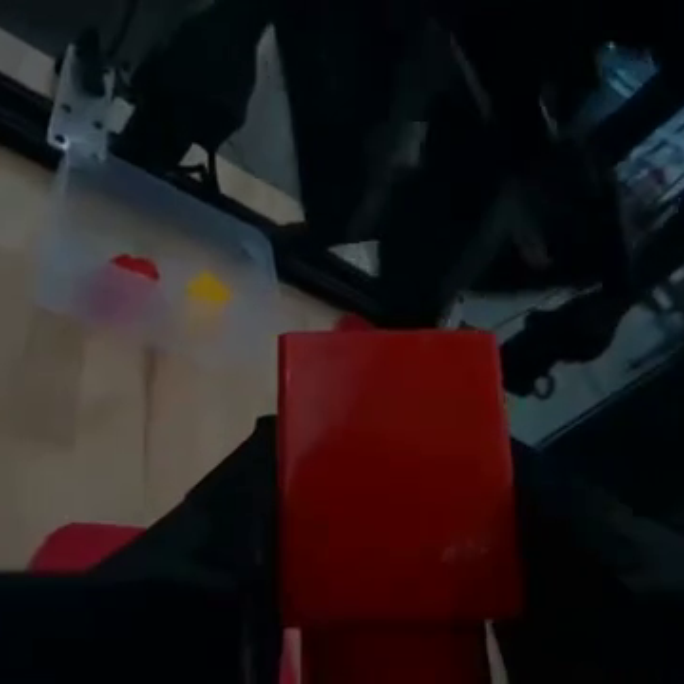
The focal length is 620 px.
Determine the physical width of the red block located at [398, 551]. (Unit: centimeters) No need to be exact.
Approximately 3cm.
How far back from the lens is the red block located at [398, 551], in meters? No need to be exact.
Approximately 0.08m.
